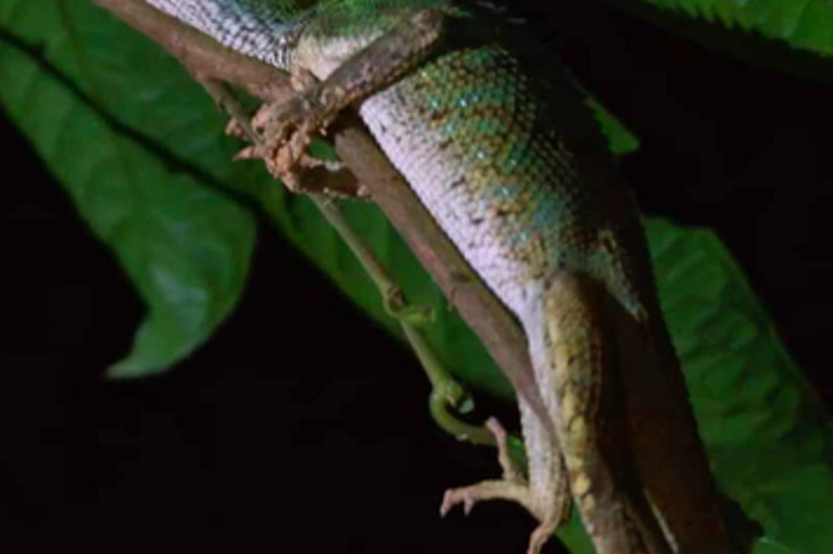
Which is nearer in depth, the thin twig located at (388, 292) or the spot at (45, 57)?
The thin twig located at (388, 292)
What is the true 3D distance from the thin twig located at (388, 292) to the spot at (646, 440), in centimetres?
Around 4.3 cm
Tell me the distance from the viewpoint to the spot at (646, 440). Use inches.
Around 12.9 in
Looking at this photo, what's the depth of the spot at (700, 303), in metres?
Around 0.347 m
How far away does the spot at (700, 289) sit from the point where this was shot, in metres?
Around 0.348 m
